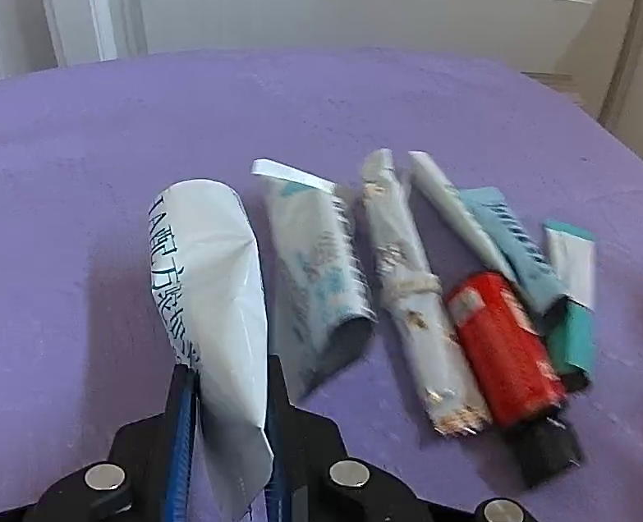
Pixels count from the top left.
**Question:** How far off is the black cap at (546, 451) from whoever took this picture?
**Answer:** Along the camera's viewing axis, the black cap at (546, 451) is 5.1 in out.

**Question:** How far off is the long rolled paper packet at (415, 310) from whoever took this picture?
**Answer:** Along the camera's viewing axis, the long rolled paper packet at (415, 310) is 6.5 in out.

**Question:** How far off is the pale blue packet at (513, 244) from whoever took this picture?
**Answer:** Along the camera's viewing axis, the pale blue packet at (513, 244) is 7.2 in out.

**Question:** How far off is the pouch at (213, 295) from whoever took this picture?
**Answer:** Along the camera's viewing axis, the pouch at (213, 295) is 4.8 in out.

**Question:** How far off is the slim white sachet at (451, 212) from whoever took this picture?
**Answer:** Along the camera's viewing axis, the slim white sachet at (451, 212) is 7.8 in out.

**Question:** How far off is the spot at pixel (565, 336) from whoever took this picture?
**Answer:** Along the camera's viewing axis, the spot at pixel (565, 336) is 6.2 in out.

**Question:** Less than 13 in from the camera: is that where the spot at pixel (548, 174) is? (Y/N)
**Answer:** Y

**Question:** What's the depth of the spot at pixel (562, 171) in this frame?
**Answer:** The camera sees the spot at pixel (562, 171) at a depth of 9.9 in.

